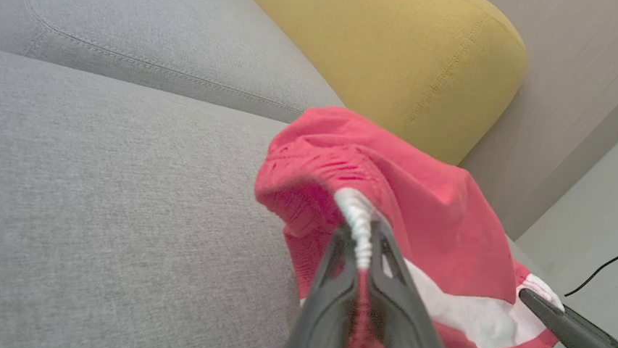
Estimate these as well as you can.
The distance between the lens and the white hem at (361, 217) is nine centimetres.
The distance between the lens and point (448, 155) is eighty-five centimetres.
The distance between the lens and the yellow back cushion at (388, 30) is seventy-nine centimetres.
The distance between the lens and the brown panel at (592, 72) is seventy-three centimetres.
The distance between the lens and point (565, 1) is seventy-nine centimetres.
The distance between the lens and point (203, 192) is twenty-four centimetres.
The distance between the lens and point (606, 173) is eighty-six centimetres.
